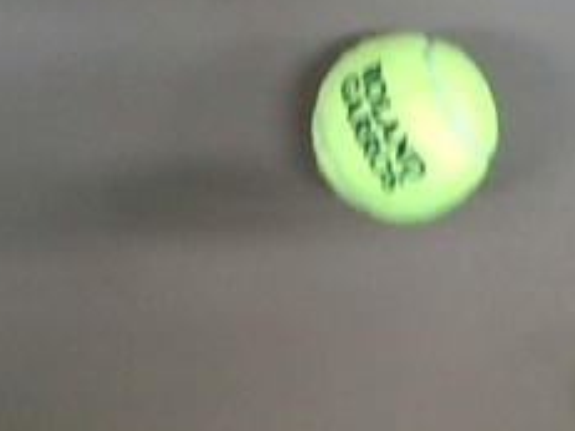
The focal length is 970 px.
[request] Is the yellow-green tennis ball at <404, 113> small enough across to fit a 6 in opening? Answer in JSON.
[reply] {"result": true}
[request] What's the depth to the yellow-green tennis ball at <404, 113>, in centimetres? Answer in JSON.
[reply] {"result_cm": 33.0}
